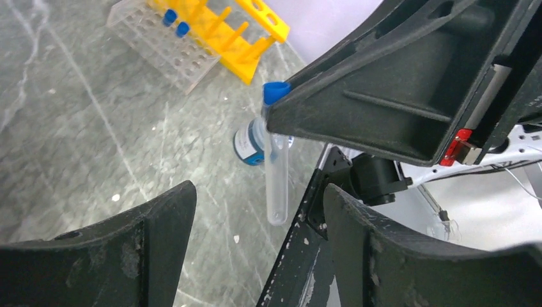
Prompt: Depth to the yellow tube rack @ (x=240, y=52), please. In inches, please. Leave out the unit.
Response: 19.0

Prompt: Please compute the straight-line distance between the blue-labelled jar @ (x=247, y=143) and the yellow tube rack @ (x=240, y=52). In inches, please. Leave out the unit.
Response: 7.2

Prompt: Let me know the depth of pixel (x=309, y=126). In inches, please. Leave out the unit.
Response: 4.9

